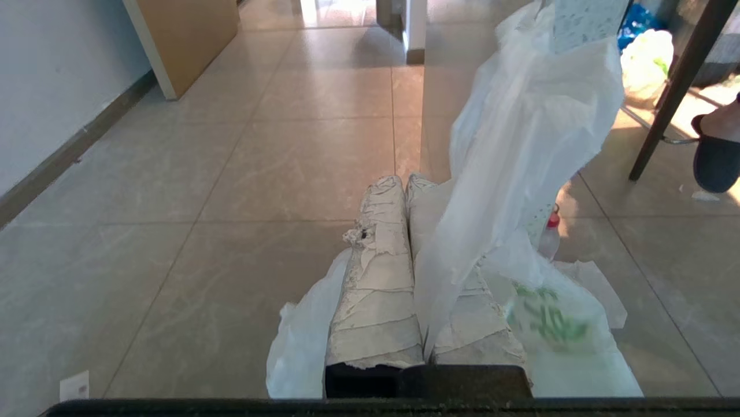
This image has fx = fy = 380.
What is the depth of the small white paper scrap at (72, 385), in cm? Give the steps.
True size ≈ 6.0 cm
Edge pixels: (59, 387), (89, 384)
Apparent size = √((89 − 59)² + (387 − 384)²) = 30 px
Distance from the camera = focal length × true size / apparent size = 380 × 6.0 / 30 = 76.0 cm
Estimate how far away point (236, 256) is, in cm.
101.7
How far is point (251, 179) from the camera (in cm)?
127.3
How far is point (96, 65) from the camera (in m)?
1.525
